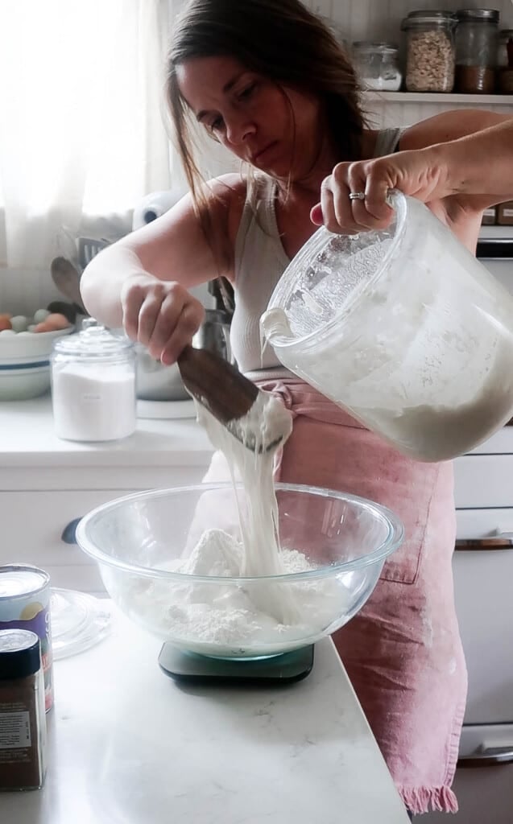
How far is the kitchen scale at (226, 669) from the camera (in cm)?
75.1
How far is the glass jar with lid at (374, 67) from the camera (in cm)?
177.7
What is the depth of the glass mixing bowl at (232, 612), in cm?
77.7
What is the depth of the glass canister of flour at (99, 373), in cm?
153.1
